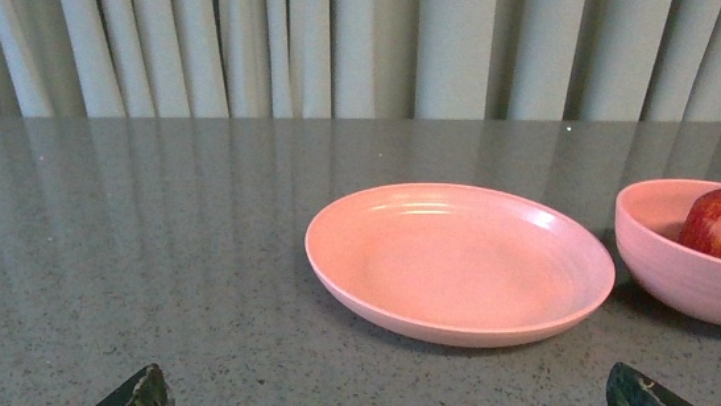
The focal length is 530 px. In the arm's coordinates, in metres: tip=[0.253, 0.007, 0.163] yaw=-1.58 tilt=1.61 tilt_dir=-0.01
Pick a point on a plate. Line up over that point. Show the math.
Plate: pixel (461, 260)
Going straight down, the gripper lands: below the image
Gap right in the image ≈ 0.087 m
Gap up in the image ≈ 0.248 m
Image right, in the arm's axes = (cos(yaw), sin(yaw)) = (cos(-1.58), sin(-1.58)) = (-0.009, -1.000)
Image up, in the arm's axes = (-sin(yaw), cos(yaw)) = (1.000, -0.009)
Move = gap right × image right + gap up × image up = 0.087 × (-0.009, -1.000) + 0.248 × (1.000, -0.009) = (0.247, -0.089) m
Goal = tip + move = (0.253, 0.007) + (0.247, -0.089) = (0.500, -0.082) m
Length of the move = √(0.247² + (-0.089)²) = 0.263 m
Lined up before moving (within 0.02 m)? 0.263 ≥ 0.02, so no
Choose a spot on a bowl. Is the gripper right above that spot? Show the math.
Bowl: pixel (686, 285)
Going straight down, the gripper lands: below the image
Gap right in the image ≈ 0.188 m
Gap up in the image ≈ 0.167 m
Image right, in the arm's axes = (cos(yaw), sin(yaw)) = (cos(-1.58), sin(-1.58)) = (-0.009, -1.000)
Image up, in the arm's axes = (-sin(yaw), cos(yaw)) = (1.000, -0.009)
Move = gap right × image right + gap up × image up = 0.188 × (-0.009, -1.000) + 0.167 × (1.000, -0.009) = (0.165, -0.190) m
Goal = tip + move = (0.253, 0.007) + (0.165, -0.190) = (0.418, -0.183) m
Length of the move = √(0.165² + (-0.190)²) = 0.252 m
Lined up (within 0.02 m)? 0.252 ≥ 0.02, so no
